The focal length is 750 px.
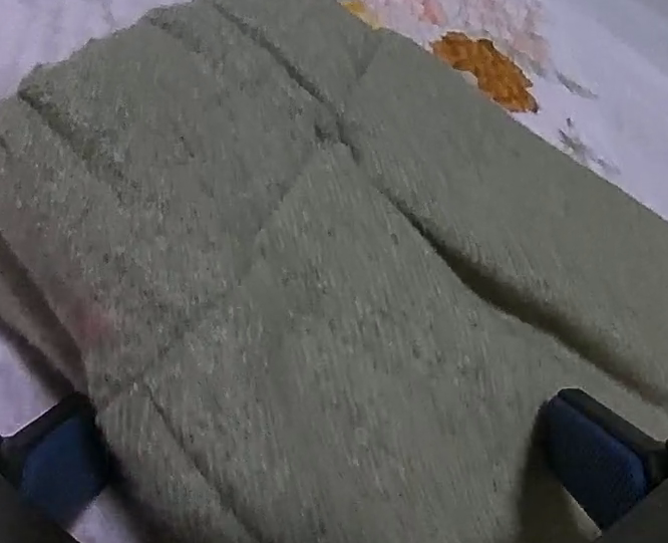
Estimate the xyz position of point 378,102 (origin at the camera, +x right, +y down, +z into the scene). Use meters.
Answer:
(0.011, -0.040, 0.174)

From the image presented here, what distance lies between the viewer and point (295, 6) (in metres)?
0.18

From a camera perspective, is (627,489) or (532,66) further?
(532,66)

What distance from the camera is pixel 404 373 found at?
0.12 metres

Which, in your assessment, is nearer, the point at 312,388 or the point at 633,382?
the point at 312,388

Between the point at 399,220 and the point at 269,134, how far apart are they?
0.03 meters

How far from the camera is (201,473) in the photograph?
0.10 m

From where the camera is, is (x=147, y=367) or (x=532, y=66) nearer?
(x=147, y=367)

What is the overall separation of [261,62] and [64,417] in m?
0.08

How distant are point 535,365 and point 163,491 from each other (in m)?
0.08

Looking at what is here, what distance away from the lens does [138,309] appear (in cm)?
10.3

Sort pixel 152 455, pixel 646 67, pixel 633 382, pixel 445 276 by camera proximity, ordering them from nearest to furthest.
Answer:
1. pixel 152 455
2. pixel 445 276
3. pixel 633 382
4. pixel 646 67

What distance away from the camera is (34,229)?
0.10m

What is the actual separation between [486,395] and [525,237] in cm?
5.4

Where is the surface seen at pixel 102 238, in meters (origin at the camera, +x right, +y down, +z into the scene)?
(-0.033, -0.005, 0.105)

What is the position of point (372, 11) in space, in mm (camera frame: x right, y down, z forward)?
(18, -119, 331)

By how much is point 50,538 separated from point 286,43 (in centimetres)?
12.4

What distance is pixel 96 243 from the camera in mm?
104

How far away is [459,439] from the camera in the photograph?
0.406 feet

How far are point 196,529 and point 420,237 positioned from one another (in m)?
0.08

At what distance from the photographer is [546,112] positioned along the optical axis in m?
0.35

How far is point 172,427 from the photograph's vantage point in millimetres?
99

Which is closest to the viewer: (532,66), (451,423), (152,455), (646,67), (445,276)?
(152,455)
